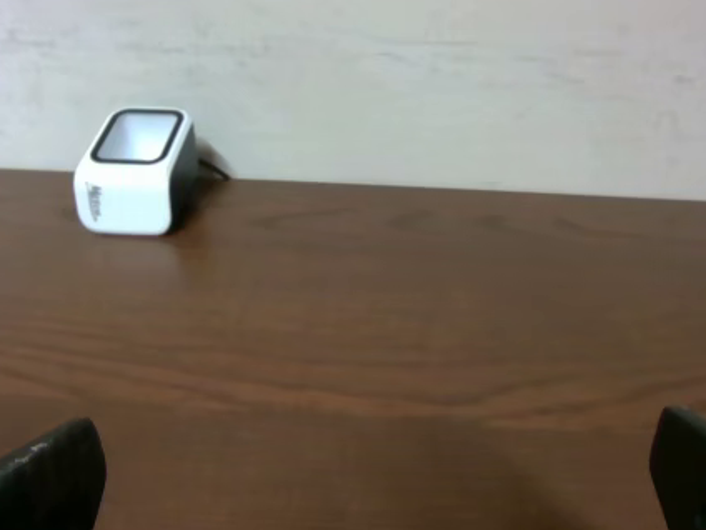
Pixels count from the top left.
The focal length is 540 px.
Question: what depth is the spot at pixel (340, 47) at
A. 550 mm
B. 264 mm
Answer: A

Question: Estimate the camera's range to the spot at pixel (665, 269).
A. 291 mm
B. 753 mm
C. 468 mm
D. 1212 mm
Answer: C

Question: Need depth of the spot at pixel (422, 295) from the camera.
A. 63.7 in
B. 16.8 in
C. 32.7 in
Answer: B

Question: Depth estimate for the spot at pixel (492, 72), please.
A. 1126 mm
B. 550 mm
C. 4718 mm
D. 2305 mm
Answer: B

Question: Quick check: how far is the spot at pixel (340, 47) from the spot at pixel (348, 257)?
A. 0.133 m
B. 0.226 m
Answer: B

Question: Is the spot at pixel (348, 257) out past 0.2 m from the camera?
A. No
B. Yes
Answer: B

